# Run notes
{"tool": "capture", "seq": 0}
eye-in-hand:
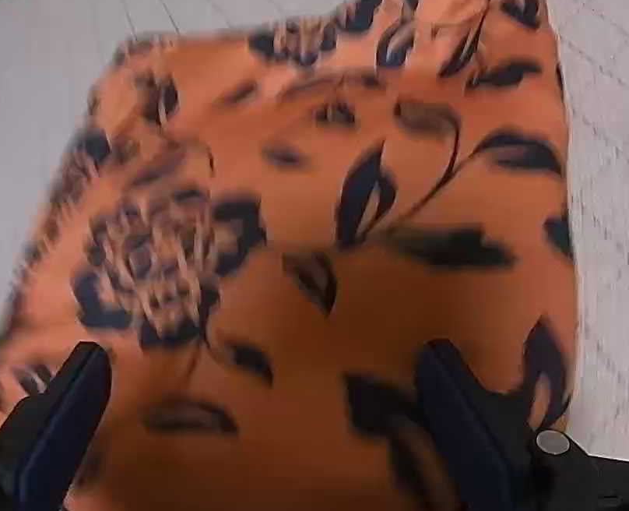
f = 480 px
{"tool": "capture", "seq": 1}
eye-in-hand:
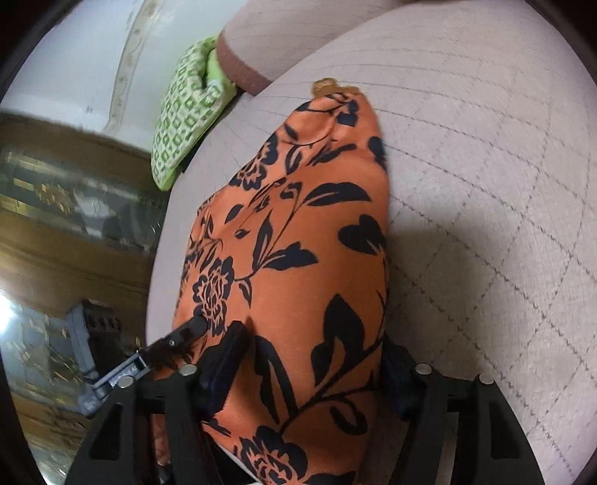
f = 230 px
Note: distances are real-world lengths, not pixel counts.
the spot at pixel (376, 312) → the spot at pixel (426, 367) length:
3.1 centimeters
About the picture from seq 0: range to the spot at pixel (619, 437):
12.1 centimeters
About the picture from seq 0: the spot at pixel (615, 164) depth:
16.4 centimeters
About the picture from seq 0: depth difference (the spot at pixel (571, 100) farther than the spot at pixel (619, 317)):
4.6 centimeters
